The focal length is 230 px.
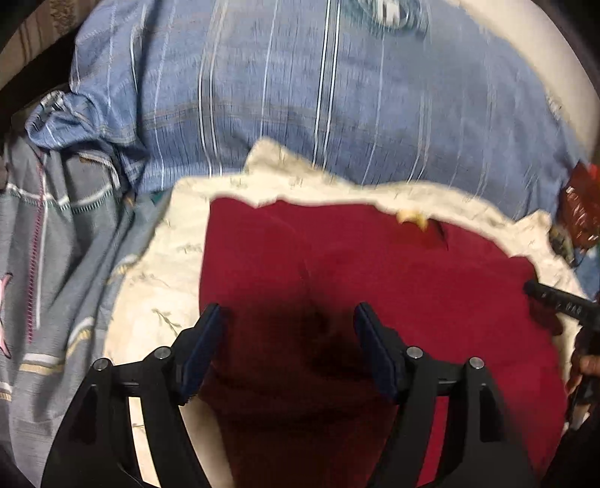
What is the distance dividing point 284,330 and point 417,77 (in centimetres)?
36.2

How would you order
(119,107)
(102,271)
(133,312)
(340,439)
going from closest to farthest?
(340,439) < (133,312) < (102,271) < (119,107)

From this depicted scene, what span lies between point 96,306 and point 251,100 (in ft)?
0.90

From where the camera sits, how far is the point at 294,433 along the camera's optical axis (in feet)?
0.29

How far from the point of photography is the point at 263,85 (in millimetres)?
232

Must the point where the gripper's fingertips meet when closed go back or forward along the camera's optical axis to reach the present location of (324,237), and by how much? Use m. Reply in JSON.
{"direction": "forward", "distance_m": 0.061}

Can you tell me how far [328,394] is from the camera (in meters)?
0.10

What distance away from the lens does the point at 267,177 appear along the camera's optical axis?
0.875 ft

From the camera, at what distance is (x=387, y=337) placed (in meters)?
0.09

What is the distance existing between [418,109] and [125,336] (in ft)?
1.36

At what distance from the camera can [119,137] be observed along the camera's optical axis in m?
0.22

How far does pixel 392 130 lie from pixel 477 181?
19.5cm

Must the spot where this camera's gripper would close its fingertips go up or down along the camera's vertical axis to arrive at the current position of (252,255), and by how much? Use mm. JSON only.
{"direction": "up", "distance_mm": 29}

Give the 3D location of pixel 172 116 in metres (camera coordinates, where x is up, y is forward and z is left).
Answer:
(0.167, 0.238, 0.151)

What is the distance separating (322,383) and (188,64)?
35.9cm

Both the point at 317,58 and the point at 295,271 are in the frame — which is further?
the point at 317,58

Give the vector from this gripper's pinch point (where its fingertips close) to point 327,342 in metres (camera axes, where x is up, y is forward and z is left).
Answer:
(-0.018, -0.012, -0.022)

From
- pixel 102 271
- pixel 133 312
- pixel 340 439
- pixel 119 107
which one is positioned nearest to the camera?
pixel 340 439

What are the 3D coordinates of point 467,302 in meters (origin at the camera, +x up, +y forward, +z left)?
(-0.049, 0.154, -0.156)

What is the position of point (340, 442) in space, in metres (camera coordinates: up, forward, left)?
(-0.102, 0.086, -0.027)

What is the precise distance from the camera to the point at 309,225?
0.20 m

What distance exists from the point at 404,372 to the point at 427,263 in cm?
15.9

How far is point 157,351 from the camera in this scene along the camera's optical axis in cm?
7.2

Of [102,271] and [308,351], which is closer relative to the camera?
[308,351]

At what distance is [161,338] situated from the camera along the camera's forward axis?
12.6cm

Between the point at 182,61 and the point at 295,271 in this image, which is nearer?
the point at 295,271

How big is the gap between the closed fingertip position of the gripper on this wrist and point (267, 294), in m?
0.01
